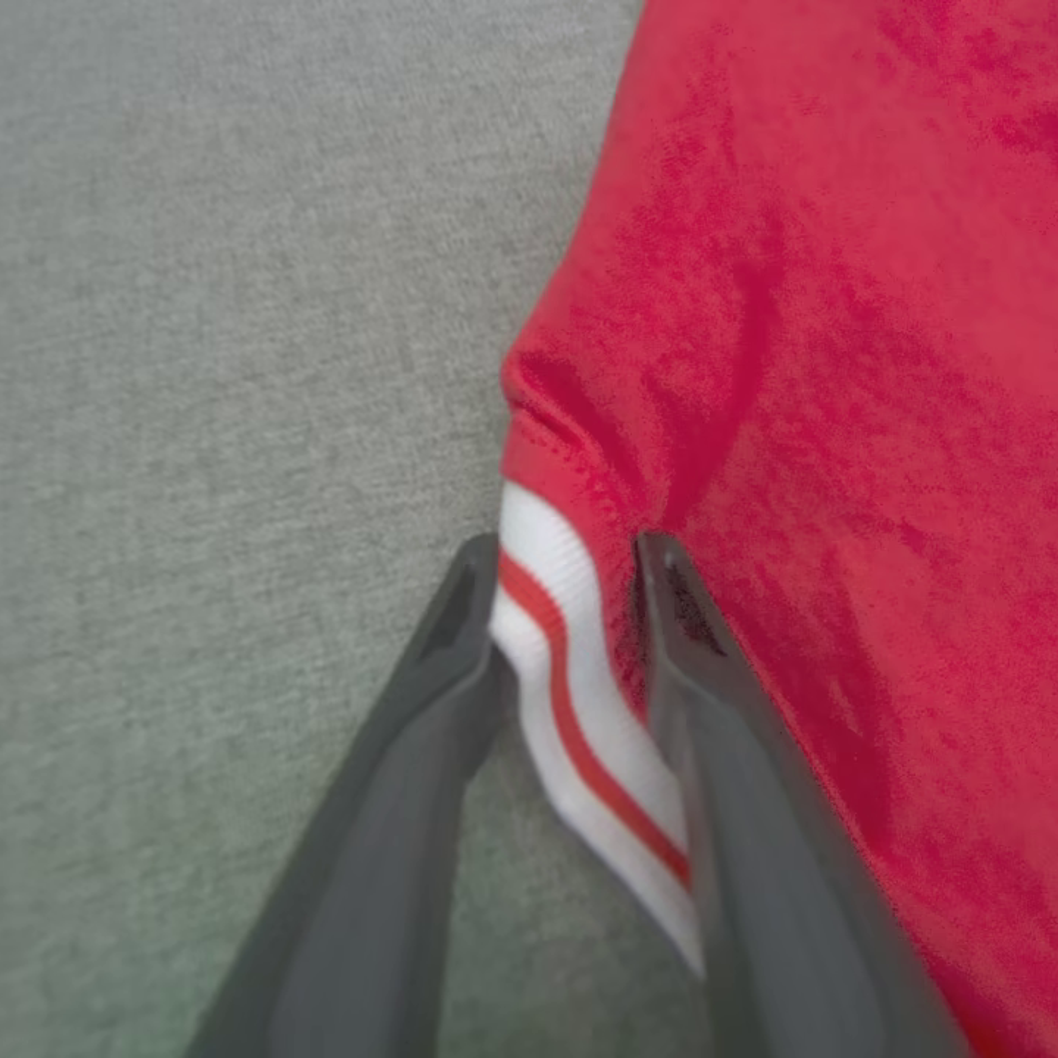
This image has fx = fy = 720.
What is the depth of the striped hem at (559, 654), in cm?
8.6
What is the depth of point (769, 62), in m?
0.129
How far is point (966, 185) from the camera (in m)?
0.126
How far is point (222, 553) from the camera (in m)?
0.100
